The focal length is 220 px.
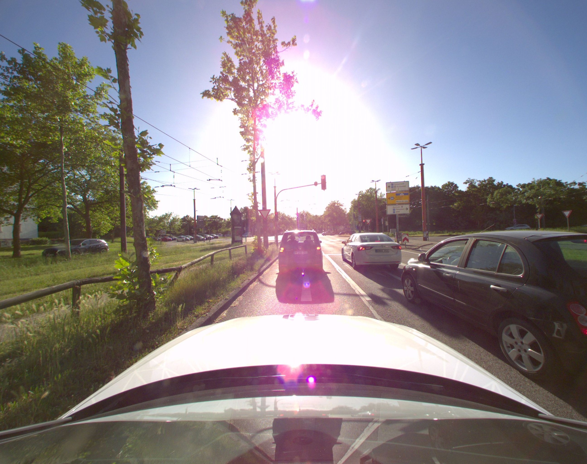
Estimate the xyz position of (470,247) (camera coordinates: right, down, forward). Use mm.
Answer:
(2600, 256, 3305)

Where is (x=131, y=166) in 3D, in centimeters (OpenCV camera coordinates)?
(-273, -104, 361)

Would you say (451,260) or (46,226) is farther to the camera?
(46,226)

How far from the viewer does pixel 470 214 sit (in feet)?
204

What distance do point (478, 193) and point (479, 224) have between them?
29.5 ft

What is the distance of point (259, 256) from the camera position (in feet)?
39.2

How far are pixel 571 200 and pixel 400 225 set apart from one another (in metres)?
35.0

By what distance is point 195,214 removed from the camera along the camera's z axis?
51379 mm

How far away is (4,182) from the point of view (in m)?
22.0

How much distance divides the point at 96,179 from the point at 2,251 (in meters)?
16.1

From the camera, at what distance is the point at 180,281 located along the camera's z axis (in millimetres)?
5195

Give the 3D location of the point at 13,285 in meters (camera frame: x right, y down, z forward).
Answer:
(-8.44, 1.60, 6.52)

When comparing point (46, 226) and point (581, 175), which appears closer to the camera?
point (581, 175)

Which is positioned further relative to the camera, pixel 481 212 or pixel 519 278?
pixel 481 212

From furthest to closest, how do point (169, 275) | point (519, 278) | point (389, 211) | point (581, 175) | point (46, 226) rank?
point (46, 226) > point (581, 175) > point (389, 211) > point (169, 275) > point (519, 278)

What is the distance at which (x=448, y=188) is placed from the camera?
65.4m

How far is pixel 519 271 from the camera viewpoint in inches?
97.5

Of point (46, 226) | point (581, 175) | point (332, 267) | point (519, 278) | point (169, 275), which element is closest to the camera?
point (519, 278)

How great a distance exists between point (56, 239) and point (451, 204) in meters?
87.2

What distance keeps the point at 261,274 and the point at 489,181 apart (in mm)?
77029

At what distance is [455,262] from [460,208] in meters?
84.7

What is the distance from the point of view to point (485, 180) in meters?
63.1

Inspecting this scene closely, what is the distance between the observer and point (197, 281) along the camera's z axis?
532 cm
